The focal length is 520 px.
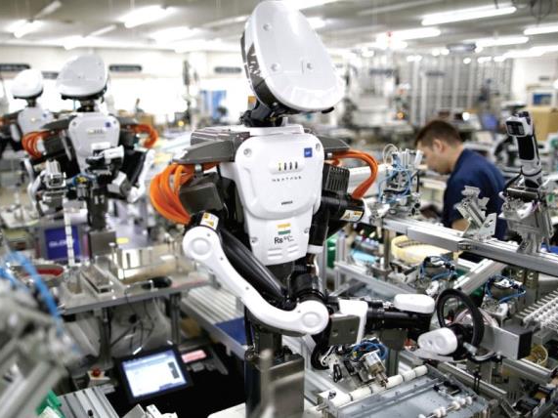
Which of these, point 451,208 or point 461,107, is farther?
point 461,107

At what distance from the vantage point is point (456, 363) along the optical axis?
2.42 m

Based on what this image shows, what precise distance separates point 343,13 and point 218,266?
900 centimetres

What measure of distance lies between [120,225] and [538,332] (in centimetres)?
623

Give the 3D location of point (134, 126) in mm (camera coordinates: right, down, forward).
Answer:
(-1249, -714, 4488)

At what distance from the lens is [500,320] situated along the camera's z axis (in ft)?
6.55

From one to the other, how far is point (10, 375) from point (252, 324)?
1.07 metres

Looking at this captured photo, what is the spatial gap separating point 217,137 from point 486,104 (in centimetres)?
1528

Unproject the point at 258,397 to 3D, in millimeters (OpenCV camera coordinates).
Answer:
(-79, 724, 1989)

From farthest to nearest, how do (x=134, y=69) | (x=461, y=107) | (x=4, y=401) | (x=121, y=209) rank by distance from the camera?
(x=461, y=107) > (x=134, y=69) > (x=121, y=209) > (x=4, y=401)

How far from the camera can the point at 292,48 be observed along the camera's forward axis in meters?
1.96

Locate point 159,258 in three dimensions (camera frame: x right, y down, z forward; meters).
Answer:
(-0.94, 0.39, 4.11)

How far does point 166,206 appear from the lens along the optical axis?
2.06m

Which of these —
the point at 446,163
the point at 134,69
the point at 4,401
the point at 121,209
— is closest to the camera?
the point at 4,401

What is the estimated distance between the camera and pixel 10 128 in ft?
21.1

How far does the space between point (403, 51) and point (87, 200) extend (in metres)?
13.9

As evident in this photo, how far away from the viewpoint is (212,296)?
4.19 meters

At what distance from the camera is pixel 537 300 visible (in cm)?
241

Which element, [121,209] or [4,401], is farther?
[121,209]

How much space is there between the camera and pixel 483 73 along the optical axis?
16.3 meters

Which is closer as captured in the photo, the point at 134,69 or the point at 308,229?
the point at 308,229

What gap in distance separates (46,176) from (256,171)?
236cm

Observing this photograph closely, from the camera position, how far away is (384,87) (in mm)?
13477
